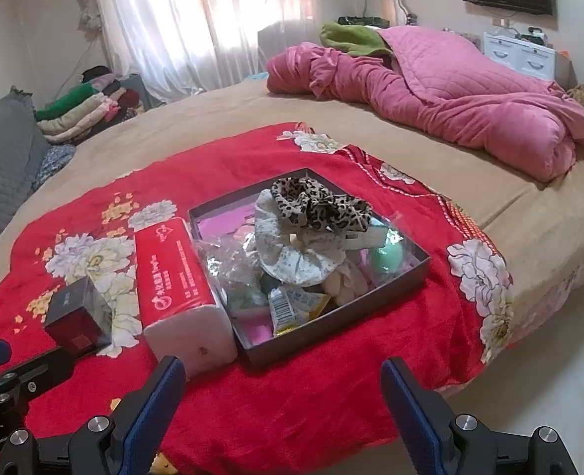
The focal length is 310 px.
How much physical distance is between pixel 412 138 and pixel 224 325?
0.668 metres

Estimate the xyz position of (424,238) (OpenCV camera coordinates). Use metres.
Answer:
(0.177, -0.002, 0.386)

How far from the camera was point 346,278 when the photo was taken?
30.9 cm

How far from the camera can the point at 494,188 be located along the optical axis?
486 mm

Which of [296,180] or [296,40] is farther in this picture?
[296,40]

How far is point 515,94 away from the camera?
0.561 m

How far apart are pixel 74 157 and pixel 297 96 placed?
116.8 cm

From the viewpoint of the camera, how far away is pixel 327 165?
593mm

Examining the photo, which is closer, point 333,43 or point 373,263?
point 373,263

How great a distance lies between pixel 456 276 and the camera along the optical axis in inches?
13.18

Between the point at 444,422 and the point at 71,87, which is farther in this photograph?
the point at 71,87

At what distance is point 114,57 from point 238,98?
185.1 centimetres

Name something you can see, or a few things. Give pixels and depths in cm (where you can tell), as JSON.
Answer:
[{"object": "leopard-print fabric scrunchie", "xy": [322, 209], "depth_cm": 28.2}, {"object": "shallow dark cardboard tray", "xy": [411, 276], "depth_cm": 31.9}, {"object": "cream lace scrunchie", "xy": [297, 256]}]

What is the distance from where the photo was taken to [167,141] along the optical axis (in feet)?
3.302

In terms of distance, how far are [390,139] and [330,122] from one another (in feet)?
0.744

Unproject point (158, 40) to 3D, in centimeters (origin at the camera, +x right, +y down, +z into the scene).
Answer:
(-117.3, -183.9, 217.3)

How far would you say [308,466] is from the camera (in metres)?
0.235

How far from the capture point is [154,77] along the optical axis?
2.354 m
